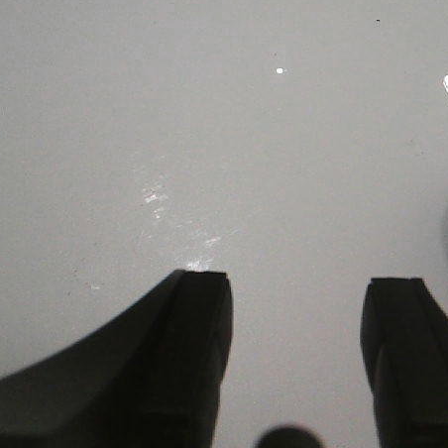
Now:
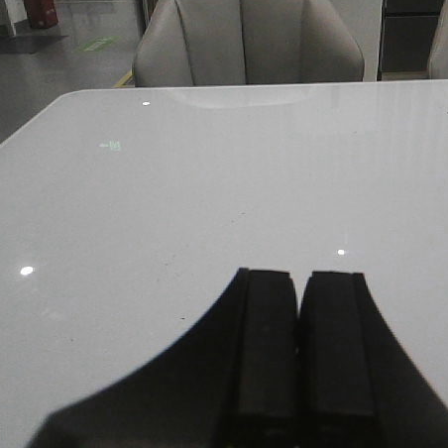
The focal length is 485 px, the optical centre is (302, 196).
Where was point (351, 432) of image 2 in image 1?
on the gripper
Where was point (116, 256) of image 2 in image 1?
[21, 261]
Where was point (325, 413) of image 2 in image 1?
on the gripper
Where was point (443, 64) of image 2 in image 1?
out of view
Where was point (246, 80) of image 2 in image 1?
out of view
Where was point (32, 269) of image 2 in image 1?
out of view
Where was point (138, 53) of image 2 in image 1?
out of view
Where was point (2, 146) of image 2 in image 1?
out of view
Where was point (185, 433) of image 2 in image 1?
on the gripper
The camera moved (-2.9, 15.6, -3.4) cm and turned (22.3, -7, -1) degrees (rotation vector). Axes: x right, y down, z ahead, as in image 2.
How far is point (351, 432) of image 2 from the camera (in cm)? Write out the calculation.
In image 1: it moves with the camera, so can't triangulate
Depth by eye: about 7.1 cm
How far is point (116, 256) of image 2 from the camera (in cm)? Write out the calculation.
In image 1: (21, 261)
Lens distortion: small
Without the rotation = (21, 261) rotated by (-22.3, 7, 1) degrees = (62, 458)
Parallax in y = 458 - 256 = 202 px
Pixels from centre = 458 - 196 = 262 px
Depth = (focal length * move down - pixels from centre * move ahead) / parallax = (485 * 15.6 - 262 * (-3.4)) / 202 = (7566 - (-890.8)) / 202 = 8456.8 / 202 = 41.9 cm
